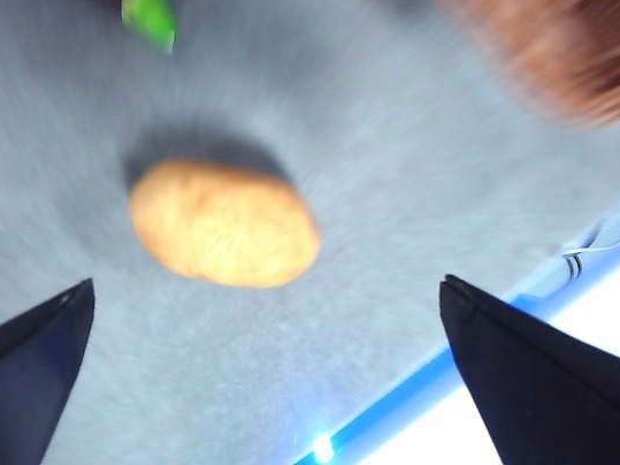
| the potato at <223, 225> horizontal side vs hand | left |
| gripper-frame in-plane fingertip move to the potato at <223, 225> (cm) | 2.0 left, then 2.4 down |
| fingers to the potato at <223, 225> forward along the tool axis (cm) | 9.5 |
